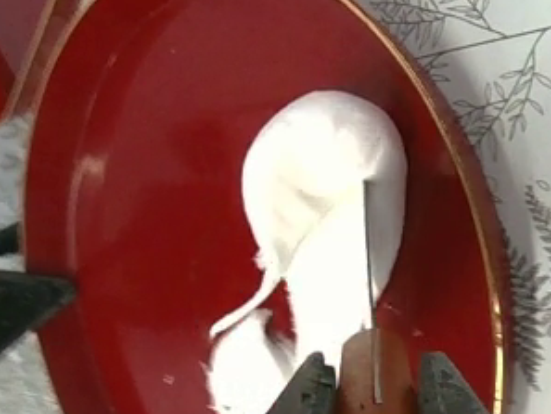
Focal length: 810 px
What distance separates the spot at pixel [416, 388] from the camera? approx. 5.1 inches
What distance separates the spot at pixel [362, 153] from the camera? approx. 11.1 inches
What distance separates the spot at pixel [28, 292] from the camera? approx. 17.7 inches
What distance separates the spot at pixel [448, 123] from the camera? approx. 10.6 inches
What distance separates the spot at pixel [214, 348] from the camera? approx. 15.5 inches
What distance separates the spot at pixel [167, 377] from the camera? approx. 16.9 inches
